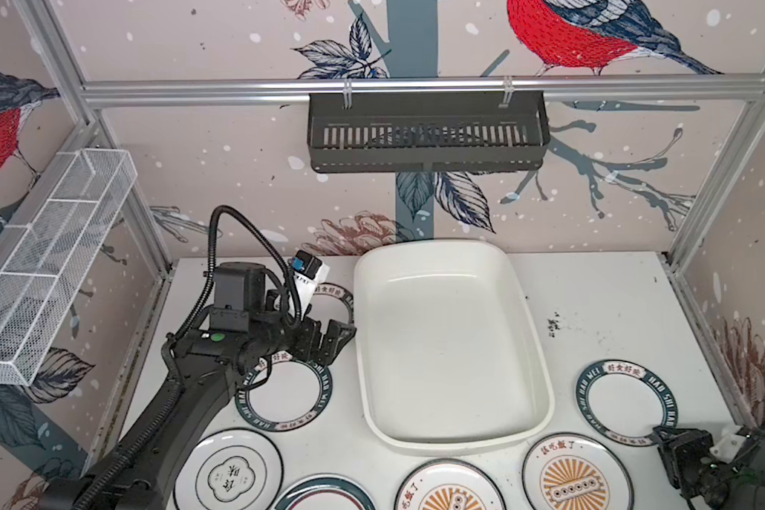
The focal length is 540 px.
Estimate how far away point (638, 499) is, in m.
0.884
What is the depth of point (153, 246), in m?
1.214
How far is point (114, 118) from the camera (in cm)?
100.1
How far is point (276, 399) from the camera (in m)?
1.000
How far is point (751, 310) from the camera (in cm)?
105.2
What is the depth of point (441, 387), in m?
1.014
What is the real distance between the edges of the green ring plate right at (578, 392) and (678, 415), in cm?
17.6
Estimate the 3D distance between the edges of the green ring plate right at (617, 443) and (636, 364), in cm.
16.7
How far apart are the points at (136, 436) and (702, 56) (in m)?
1.024
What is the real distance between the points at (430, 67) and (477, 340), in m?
0.514
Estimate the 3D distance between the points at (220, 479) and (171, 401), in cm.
43.3
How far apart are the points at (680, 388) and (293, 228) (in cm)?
86.0
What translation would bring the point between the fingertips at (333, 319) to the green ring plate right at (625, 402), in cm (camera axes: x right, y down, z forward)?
52.3, 15.6, 13.8
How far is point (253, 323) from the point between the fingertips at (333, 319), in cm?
17.5
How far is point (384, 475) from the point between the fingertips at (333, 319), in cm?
28.0
